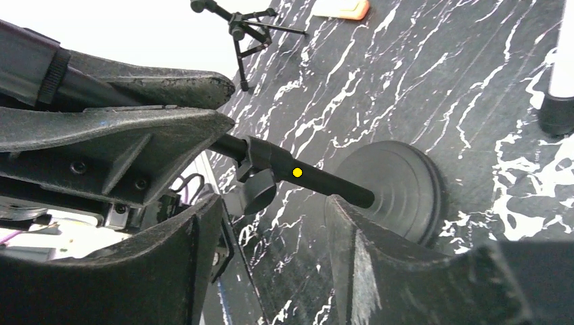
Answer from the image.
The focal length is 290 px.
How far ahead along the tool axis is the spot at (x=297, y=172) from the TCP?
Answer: 37 mm.
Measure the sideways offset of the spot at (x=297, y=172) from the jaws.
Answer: Right: 15 mm.
